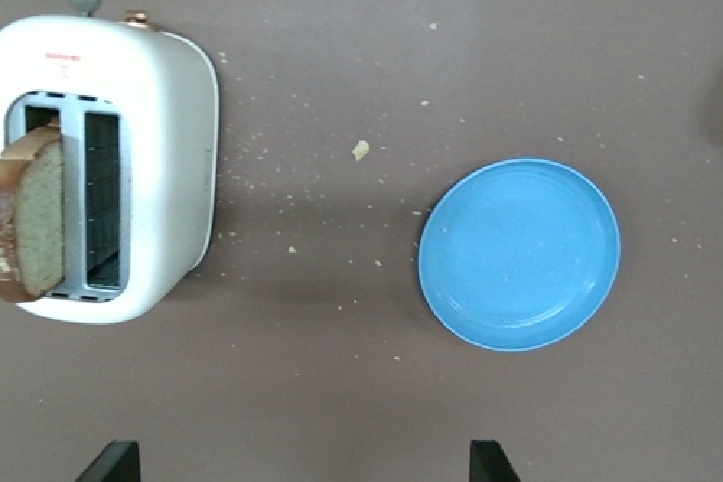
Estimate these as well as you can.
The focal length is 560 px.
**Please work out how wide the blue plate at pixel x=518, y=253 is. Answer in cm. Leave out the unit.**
19.9

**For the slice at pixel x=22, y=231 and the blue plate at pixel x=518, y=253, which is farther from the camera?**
blue plate

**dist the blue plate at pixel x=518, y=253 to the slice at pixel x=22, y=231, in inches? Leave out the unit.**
17.3

